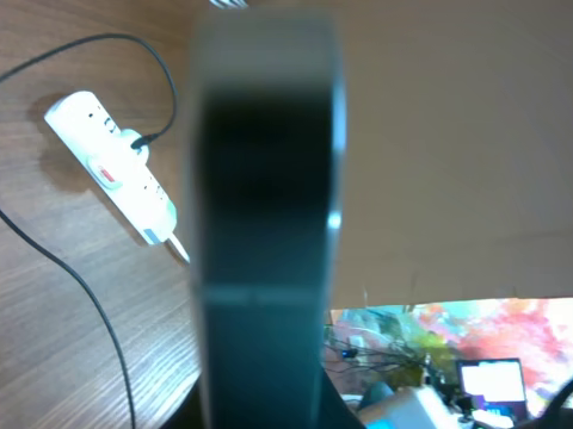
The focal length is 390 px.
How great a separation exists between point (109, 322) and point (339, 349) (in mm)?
2297

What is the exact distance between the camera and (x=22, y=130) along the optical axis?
0.381 m

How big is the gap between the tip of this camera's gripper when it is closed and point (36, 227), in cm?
37.9

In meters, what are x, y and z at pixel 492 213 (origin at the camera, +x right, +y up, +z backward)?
(0.428, 0.001, -0.825)

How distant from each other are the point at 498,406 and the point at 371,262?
6.112ft

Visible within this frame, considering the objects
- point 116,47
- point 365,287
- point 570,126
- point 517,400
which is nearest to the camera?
point 116,47

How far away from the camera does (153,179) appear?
0.511 m

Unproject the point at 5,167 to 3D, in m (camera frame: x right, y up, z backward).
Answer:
(-0.273, 0.046, -0.360)

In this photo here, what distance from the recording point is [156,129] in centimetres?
55.9

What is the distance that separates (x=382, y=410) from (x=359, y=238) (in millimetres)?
821

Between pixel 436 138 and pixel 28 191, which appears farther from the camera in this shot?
pixel 436 138

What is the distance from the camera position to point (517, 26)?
735 mm

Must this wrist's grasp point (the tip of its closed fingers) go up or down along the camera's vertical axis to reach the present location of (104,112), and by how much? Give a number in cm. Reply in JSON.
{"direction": "up", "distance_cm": 15.6}

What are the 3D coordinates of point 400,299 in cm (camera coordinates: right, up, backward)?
(27.5, -20.7, -95.2)

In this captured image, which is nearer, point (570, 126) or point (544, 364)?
point (570, 126)

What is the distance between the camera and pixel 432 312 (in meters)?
2.370

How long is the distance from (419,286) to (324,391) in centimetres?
92.3

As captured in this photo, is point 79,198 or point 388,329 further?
point 388,329

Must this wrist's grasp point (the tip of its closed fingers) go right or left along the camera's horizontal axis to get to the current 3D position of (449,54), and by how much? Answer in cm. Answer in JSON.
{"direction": "right", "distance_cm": 32.9}

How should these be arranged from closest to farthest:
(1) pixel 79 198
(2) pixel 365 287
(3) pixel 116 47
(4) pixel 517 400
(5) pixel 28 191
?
(5) pixel 28 191
(1) pixel 79 198
(3) pixel 116 47
(2) pixel 365 287
(4) pixel 517 400

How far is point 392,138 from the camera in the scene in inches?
33.95

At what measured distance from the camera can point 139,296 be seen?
48.4cm

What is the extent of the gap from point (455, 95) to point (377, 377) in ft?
6.860

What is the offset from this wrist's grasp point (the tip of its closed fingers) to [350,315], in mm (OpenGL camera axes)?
(411, -612, -2403)

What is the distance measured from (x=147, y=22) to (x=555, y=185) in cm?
79.4

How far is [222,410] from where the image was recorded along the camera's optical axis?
6.0 centimetres

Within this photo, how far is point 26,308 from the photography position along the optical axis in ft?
1.177
